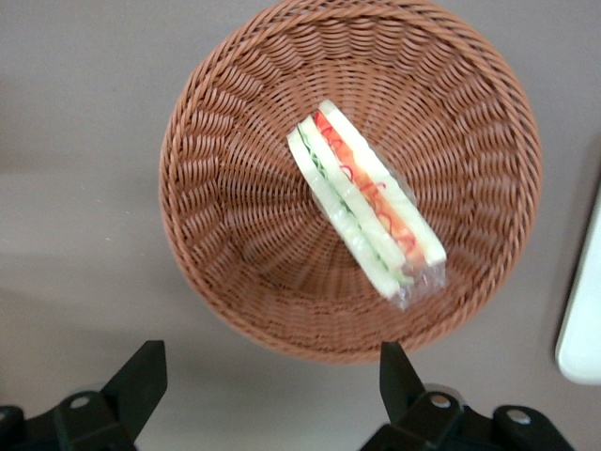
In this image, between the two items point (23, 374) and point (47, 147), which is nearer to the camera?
point (47, 147)

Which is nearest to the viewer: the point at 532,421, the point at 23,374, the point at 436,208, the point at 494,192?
the point at 532,421

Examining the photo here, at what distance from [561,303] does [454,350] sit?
0.374 ft

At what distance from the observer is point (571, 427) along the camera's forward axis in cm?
40.7

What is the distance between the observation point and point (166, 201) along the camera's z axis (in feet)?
0.937

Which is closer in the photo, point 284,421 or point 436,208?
point 436,208

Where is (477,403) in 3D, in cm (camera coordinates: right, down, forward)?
(19.4, 19.2, 40.1)

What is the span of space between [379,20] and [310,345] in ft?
0.868

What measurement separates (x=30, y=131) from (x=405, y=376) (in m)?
0.372

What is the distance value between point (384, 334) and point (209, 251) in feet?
0.572

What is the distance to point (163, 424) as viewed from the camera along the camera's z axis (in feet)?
1.384

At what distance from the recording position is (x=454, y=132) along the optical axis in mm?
303

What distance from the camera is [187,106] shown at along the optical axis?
260mm

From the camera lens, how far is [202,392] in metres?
0.407

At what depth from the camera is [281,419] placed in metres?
0.415

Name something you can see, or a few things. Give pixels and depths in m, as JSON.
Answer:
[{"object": "sandwich", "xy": [365, 197], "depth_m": 0.239}, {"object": "basket", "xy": [216, 188], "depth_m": 0.324}]

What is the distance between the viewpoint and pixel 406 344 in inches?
12.60

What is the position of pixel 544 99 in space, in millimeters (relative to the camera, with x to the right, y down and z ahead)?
(204, -111, 306)
